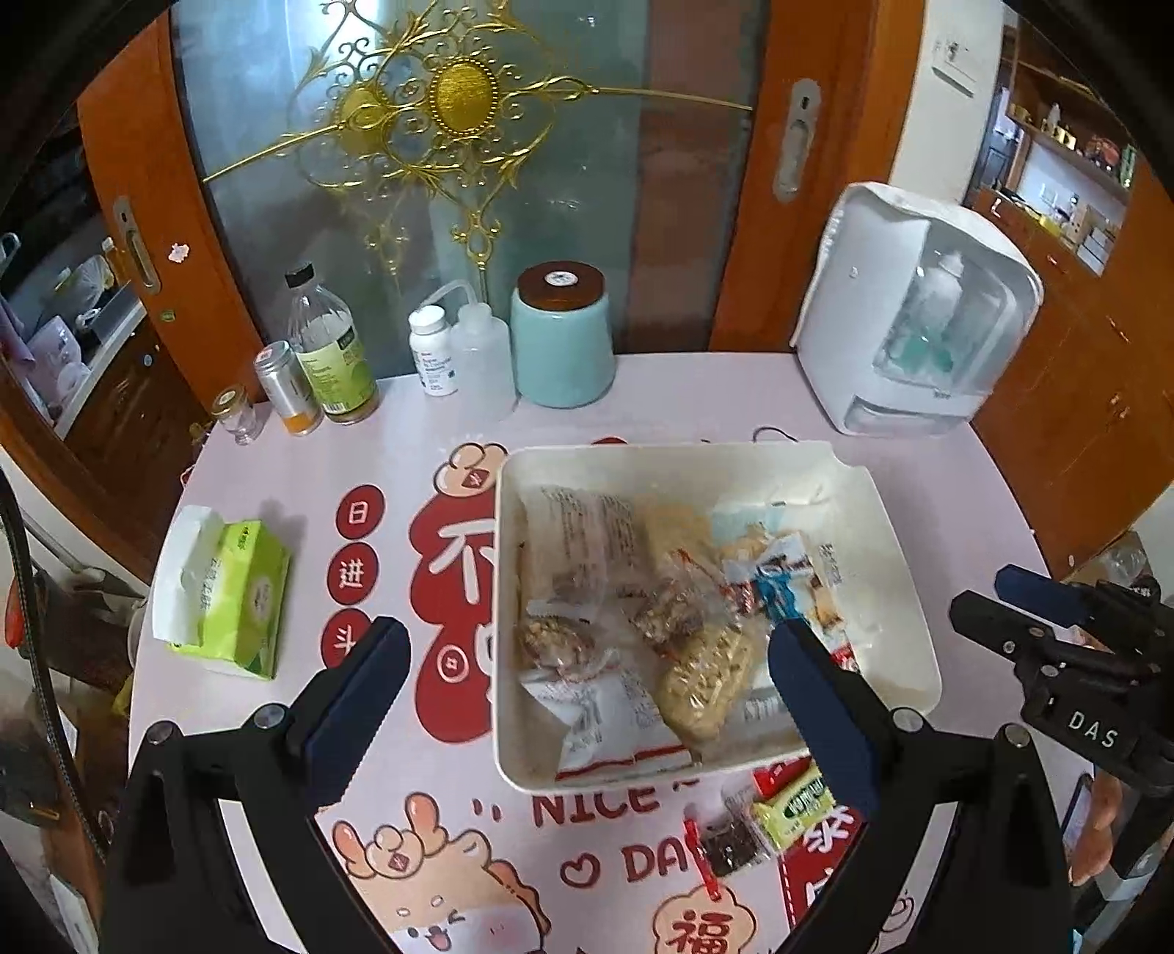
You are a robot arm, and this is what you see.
In this frame rotated by 180 degrees, is the green tissue pack to the left or right of the squeeze bottle at (481,357)?

Right.

To protect a centred gripper from the green tissue pack, on which side should a bumper pad go, right or left?

Left.

Which way should I slide the crop box to centre the small tin at (287,386), left or right?

Left.

